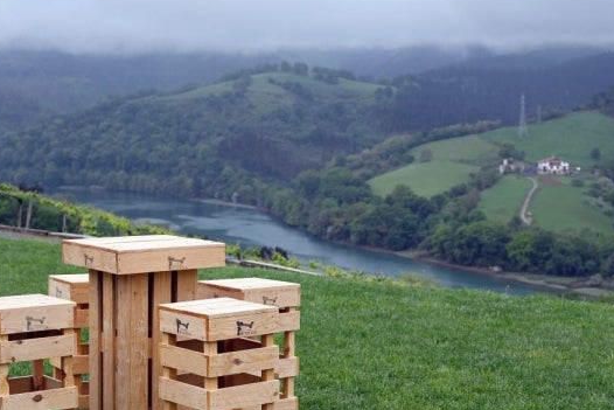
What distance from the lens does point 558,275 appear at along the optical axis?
64.9 meters

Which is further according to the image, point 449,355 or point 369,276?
point 369,276

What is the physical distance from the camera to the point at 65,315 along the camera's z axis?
7.51 meters

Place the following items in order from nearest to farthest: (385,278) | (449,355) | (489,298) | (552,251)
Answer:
(449,355) → (489,298) → (385,278) → (552,251)

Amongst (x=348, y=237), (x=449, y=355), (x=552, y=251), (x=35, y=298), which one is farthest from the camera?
(x=348, y=237)

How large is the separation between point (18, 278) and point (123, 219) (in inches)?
851

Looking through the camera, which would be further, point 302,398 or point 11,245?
point 11,245

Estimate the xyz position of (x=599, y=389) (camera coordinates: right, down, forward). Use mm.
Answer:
(2800, 1766, 9416)

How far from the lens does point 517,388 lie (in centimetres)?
939

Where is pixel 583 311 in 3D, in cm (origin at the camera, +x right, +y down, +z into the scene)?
(368, 141, 1312)

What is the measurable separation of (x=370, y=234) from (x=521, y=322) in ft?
216

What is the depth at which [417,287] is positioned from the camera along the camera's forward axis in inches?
597

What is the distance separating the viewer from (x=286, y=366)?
8440 millimetres

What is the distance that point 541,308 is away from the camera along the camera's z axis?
1325cm

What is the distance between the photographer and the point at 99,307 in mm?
7806

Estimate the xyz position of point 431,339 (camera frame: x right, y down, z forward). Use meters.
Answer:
(1.43, 1.55, 11.39)

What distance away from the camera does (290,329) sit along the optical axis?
828cm

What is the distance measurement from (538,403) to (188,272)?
342 cm

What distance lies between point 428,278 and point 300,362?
1640 centimetres

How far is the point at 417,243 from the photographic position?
78287 millimetres

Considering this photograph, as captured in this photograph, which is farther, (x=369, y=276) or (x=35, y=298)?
(x=369, y=276)

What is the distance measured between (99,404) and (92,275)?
1.04 m

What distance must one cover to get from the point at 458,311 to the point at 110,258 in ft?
21.7
